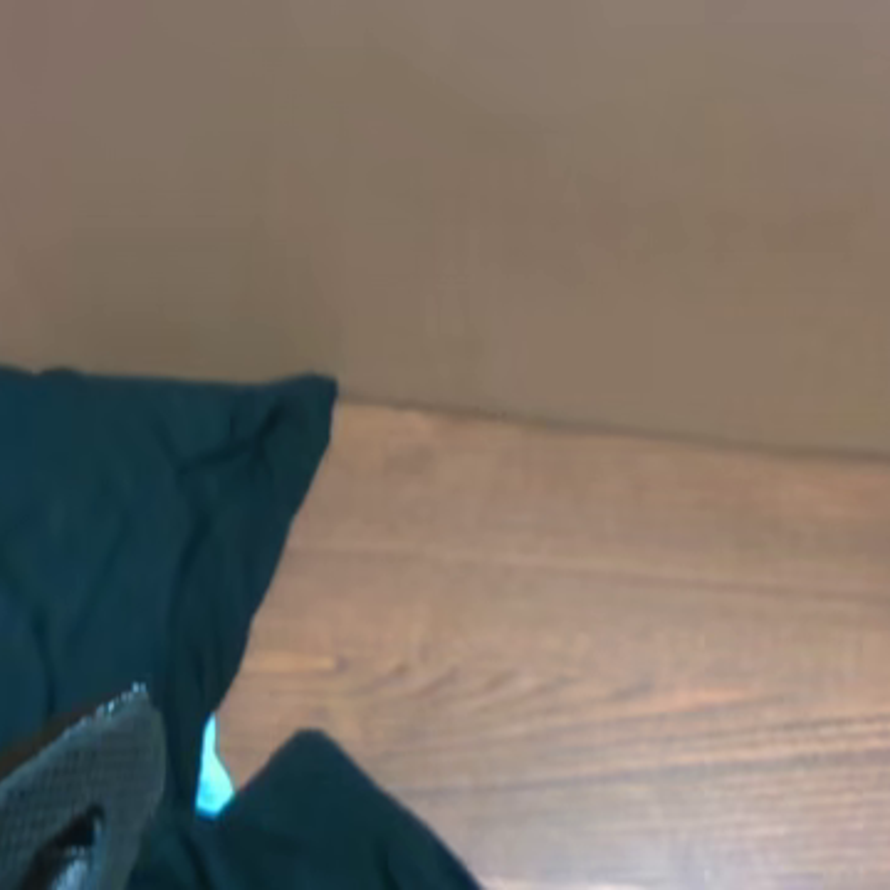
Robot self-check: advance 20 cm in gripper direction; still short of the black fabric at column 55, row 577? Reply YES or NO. YES
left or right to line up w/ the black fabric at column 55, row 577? left
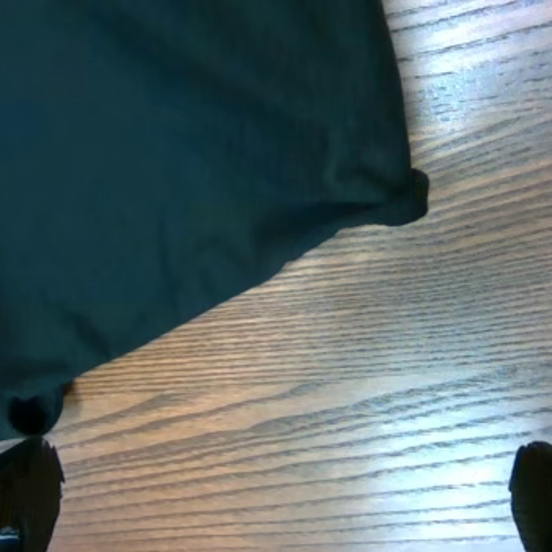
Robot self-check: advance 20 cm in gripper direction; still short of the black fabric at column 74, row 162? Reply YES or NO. NO
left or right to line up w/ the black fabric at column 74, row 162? left
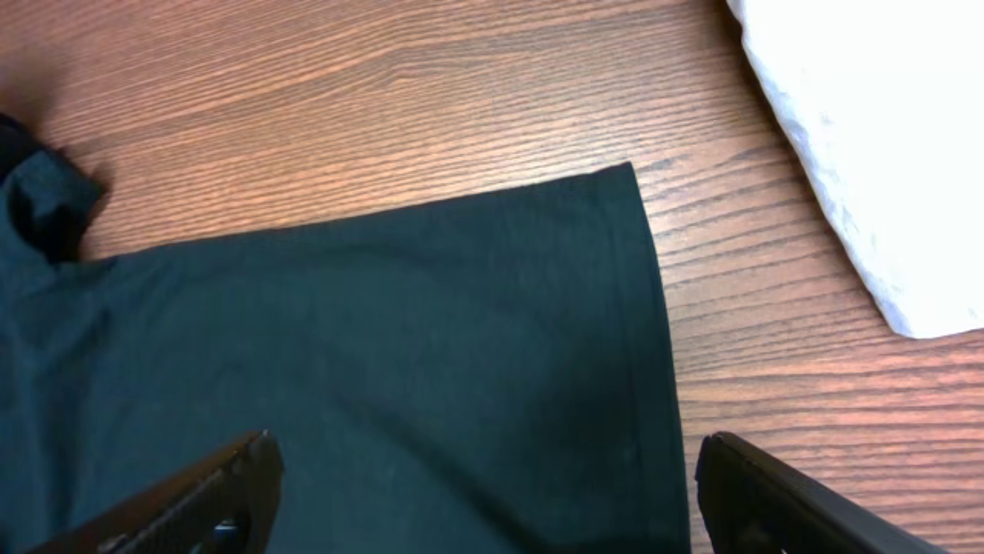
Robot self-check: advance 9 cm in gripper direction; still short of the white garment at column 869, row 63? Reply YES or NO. YES
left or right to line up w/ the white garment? right
